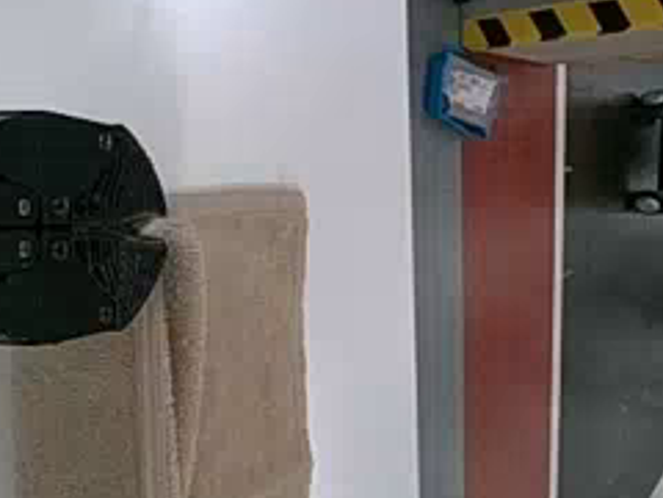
the depth at pixel x=647, y=444? 4.50 metres
How far does pixel x=493, y=203 lie from the point of view of this shot? 2.31 metres
Of pixel x=614, y=424 and pixel x=67, y=6, which has the smaller depth? Pixel x=67, y=6
Tell me the distance between the camera and pixel x=479, y=78. 1.86 metres
Is the separation between pixel x=573, y=424 and the camera under 6 metres? Yes
Let me know the depth of pixel x=609, y=468. 3.78 metres
